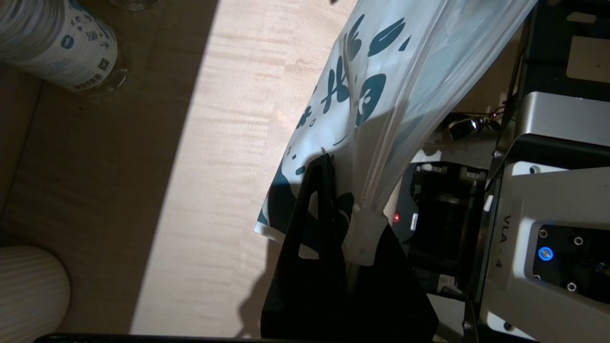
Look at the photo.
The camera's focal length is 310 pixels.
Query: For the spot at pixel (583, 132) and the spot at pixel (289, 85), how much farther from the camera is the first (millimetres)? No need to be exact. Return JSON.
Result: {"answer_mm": 62}
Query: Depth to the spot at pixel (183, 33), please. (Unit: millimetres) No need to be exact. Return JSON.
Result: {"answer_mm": 294}
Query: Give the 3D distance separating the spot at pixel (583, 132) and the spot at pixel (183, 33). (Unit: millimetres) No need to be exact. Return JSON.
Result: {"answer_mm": 441}
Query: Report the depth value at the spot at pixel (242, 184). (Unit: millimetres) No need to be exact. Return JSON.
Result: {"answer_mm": 279}
